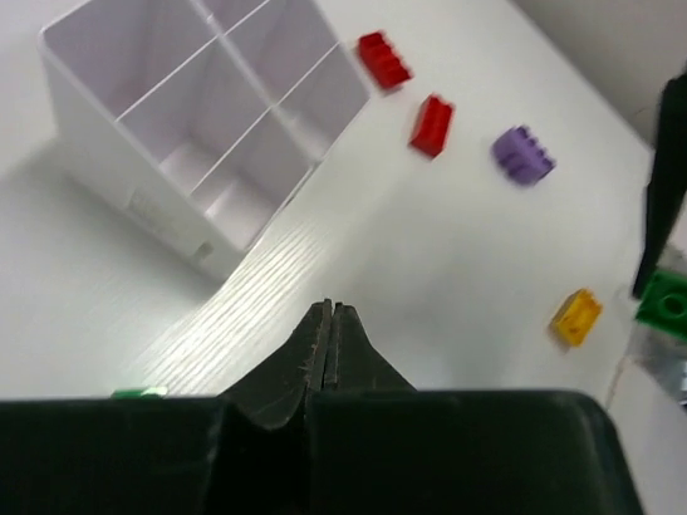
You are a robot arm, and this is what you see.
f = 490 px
In this image, the depth of the point at <524, 226> is roughly 534 millimetres.
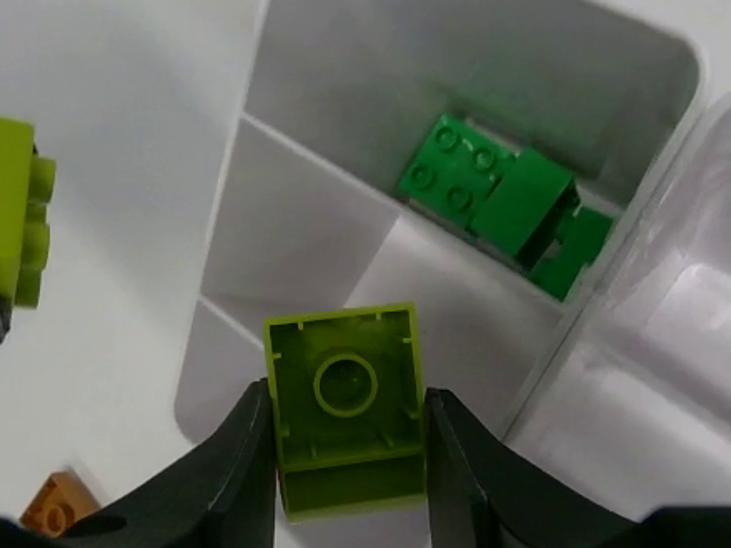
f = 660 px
In this image, the depth of the point at <147, 538> is roughly 66 millimetres.
